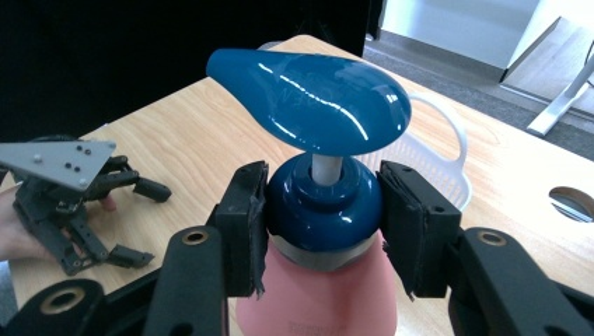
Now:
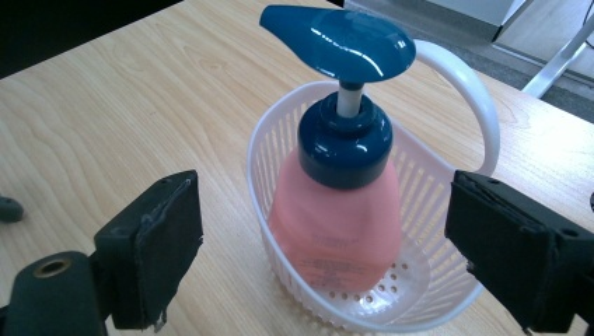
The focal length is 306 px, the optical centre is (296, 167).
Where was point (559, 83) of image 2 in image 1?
[564, 119]
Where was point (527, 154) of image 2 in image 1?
[507, 165]
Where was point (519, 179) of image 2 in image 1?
[500, 181]
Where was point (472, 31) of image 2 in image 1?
[481, 73]
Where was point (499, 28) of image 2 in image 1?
[505, 71]
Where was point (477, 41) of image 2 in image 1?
[485, 82]
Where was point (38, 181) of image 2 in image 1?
[171, 178]
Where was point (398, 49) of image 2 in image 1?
moved
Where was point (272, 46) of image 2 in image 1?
hidden
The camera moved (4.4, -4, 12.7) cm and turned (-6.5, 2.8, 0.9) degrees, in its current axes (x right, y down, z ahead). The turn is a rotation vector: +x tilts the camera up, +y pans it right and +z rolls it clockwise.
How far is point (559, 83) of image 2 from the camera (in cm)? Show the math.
In image 1: (564, 119)
Lens distortion: small
With the camera's turn undone = (564, 119) rotated by (6.5, -2.8, -0.9) degrees = (544, 81)
Parallax in x = 544 - 559 = -15 px
Pixels from centre = 544 - 296 = 248 px
Depth = (focal length · move right - pixels from centre · move ahead) / parallax = (306 · 4.4 - 248 · 12.7) / (-15) = (1346.4 - 3149.6) / (-15) = -1803.2 / (-15) = 120.2 cm
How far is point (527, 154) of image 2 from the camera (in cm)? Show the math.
In image 1: (507, 165)
Lens distortion: small
With the camera's turn undone = (507, 165) rotated by (6.5, -2.8, -0.9) degrees = (487, 128)
Parallax in x = 487 - 527 = -40 px
Pixels from centre = 487 - 296 = 191 px
Depth = (focal length · move right - pixels from centre · move ahead) / parallax = (306 · 4.4 - 191 · 12.7) / (-40) = (1346.4 - 2425.7) / (-40) = -1079.3 / (-40) = 27.0 cm
